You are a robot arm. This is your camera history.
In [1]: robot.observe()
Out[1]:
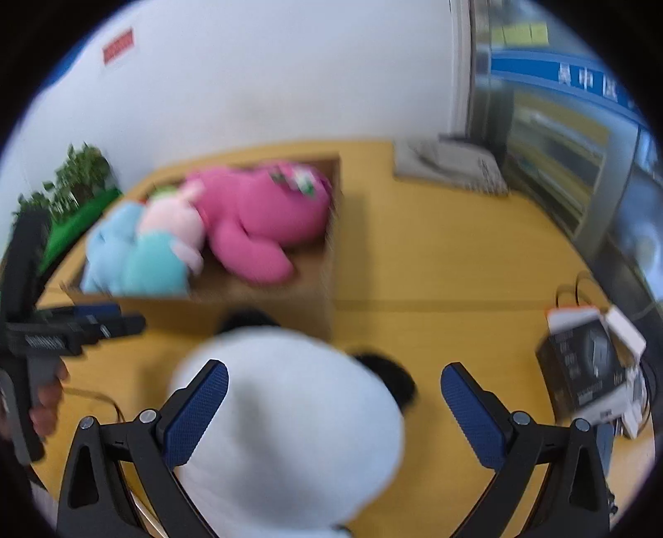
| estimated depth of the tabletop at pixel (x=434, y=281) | 12.8 in |
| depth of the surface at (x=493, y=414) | 2.5 in |
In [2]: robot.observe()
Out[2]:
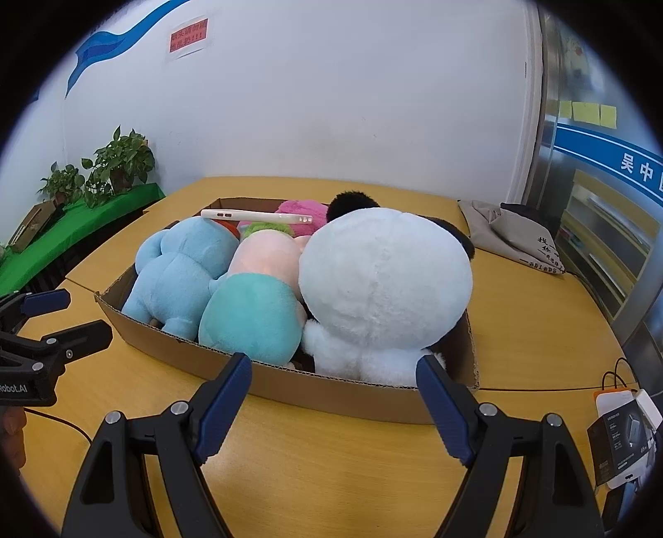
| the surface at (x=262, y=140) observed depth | 33.4 in |
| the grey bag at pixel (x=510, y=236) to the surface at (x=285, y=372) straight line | 24.9 in |
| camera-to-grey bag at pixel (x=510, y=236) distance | 21.0 in |
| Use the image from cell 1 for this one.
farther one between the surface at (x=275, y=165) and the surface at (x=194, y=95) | the surface at (x=194, y=95) |
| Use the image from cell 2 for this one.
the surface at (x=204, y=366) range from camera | 8.8 in |
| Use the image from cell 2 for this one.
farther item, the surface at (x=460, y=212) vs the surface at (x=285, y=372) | the surface at (x=460, y=212) |
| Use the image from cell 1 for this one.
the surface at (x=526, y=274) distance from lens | 12.7 in |
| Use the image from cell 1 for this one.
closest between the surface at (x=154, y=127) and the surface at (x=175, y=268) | the surface at (x=175, y=268) |
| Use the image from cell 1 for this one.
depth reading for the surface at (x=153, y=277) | 9.2 in |
